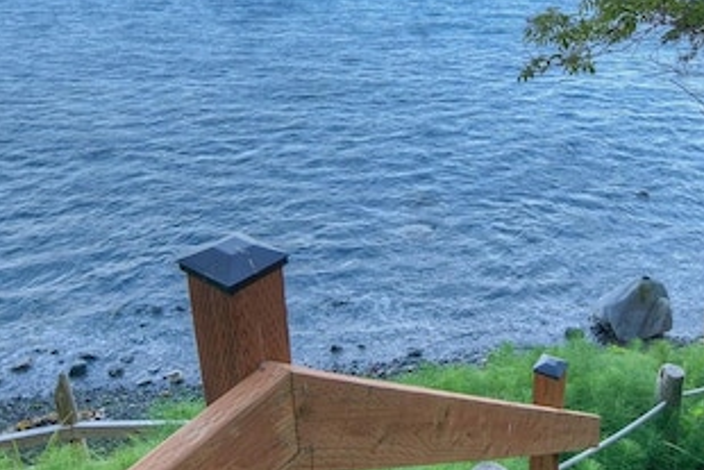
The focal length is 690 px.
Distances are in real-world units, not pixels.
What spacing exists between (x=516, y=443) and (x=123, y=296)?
1194 centimetres

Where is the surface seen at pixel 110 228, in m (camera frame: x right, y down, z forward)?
(-5.08, -0.22, 15.89)

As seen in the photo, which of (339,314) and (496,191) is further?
(496,191)

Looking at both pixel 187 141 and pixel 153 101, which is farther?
pixel 153 101

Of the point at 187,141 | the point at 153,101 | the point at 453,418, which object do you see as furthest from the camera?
the point at 153,101

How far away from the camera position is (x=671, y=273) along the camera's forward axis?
42.6 ft

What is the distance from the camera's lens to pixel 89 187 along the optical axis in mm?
17965

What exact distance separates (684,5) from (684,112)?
58.5ft

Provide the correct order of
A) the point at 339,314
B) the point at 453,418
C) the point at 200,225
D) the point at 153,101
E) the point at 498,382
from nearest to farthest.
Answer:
the point at 453,418, the point at 498,382, the point at 339,314, the point at 200,225, the point at 153,101

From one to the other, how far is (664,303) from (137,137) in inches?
617

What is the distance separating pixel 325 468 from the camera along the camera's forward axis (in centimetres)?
138

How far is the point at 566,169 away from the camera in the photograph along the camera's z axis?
58.5 feet

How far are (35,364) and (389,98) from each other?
633 inches

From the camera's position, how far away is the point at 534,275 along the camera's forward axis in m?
13.3

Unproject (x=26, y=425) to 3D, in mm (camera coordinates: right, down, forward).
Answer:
(-4095, 2392, 9944)

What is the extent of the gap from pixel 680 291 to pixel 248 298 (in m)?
13.0

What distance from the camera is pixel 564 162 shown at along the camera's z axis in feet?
60.0

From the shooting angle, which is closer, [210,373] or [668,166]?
[210,373]

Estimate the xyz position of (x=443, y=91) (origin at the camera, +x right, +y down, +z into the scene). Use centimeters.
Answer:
(355, -548, 2580)

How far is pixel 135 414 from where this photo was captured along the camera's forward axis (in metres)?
10.5

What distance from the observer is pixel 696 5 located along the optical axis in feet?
20.8

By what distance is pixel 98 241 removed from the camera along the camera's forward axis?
15.3 meters

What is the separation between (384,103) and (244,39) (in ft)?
47.8
